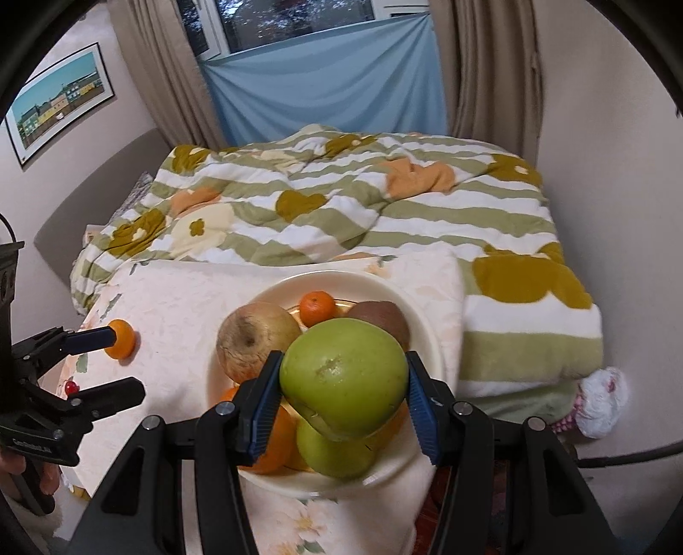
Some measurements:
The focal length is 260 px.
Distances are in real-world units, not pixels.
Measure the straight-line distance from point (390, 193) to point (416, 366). 0.653 metres
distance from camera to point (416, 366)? 0.101 metres
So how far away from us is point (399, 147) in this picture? 0.838 metres
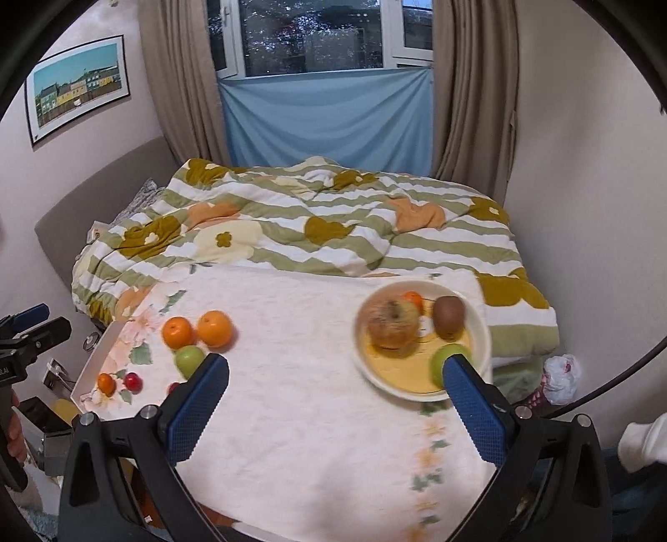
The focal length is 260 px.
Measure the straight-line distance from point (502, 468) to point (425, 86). 1.593 metres
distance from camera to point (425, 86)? 1.038 metres
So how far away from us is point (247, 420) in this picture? 0.284 metres
